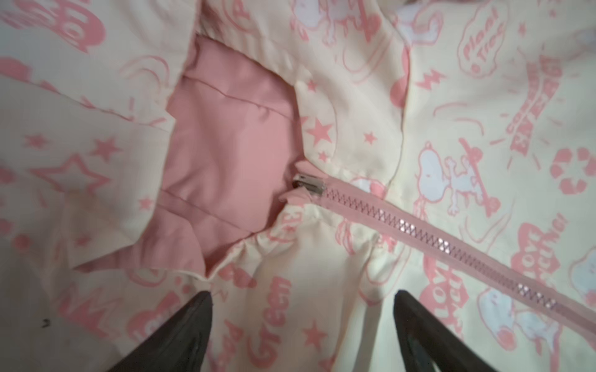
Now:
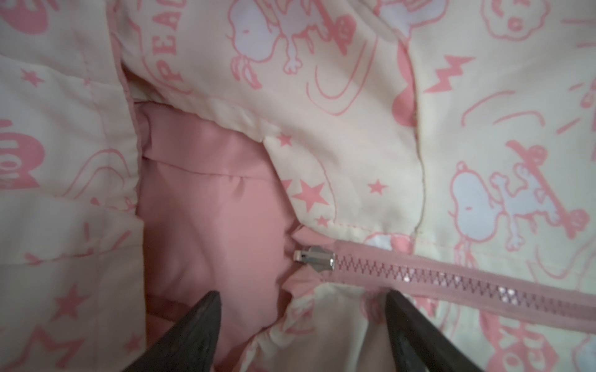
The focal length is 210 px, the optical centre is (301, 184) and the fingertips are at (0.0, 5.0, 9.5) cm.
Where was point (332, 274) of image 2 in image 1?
[320, 199]
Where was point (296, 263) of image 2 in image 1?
[292, 186]
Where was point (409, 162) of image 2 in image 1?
[395, 130]
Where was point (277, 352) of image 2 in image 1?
[259, 256]
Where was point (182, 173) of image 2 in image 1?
[217, 93]
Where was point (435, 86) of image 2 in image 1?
[421, 83]
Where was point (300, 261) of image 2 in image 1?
[298, 181]
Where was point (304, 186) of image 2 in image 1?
[317, 123]
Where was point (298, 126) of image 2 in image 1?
[327, 75]
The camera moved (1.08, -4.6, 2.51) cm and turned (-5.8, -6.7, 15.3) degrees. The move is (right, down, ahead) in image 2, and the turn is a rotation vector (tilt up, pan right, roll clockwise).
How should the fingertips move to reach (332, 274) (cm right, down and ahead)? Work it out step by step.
Same point in image 1: (320, 199)
Lens distortion: small
With the camera's turn undone = (320, 199) rotated by (5.8, 6.7, -15.3) degrees = (345, 169)
Disparity in y = 169 − 274 = -105 px
Pixels from centre = 169 − 184 = -15 px
Depth = (focal length × move down − pixels from centre × move ahead) / disparity = (210 × (-4.6) − (-15) × 2.51) / (-105) = (-966 − (-37.65)) / (-105) = -928.35 / (-105) = 8.8 cm
Right of the camera ≈ 1.3 cm
Down from the camera ≈ 3.6 cm
Offset = (right, down, depth) − fingertips = (1.3, 3.6, 8.8) − (0.0, 5.0, 9.5) = (1.3, -1.4, -0.7) cm
Is that point where the fingertips would close? maybe
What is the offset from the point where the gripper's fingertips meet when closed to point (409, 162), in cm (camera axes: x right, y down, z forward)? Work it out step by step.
Same point in image 1: (395, 130)
Lens distortion: small
With the camera's turn undone = (395, 130) rotated by (5.8, 6.7, -15.3) degrees = (408, 74)
Disparity in y = 74 − 162 = -88 px
Pixels from centre = 74 − 184 = -110 px
Depth = (focal length × move down − pixels from centre × move ahead) / disparity = (210 × (-4.6) − (-110) × 2.51) / (-88) = (-966 − (-276.1)) / (-88) = -689.9 / (-88) = 7.8 cm
Right of the camera = (x − centre x) × depth / focal length = (409 − 301) × 7.8 / 210 = 4.0 cm
Down from the camera = (y − centre y) × depth / focal length = (162 − 184) × 7.8 / 210 = -0.8 cm
Offset = (right, down, depth) − fingertips = (4.0, -0.8, 7.8) − (0.0, 5.0, 9.5) = (4.0, -5.8, -1.7) cm
Is that point where the fingertips would close? no
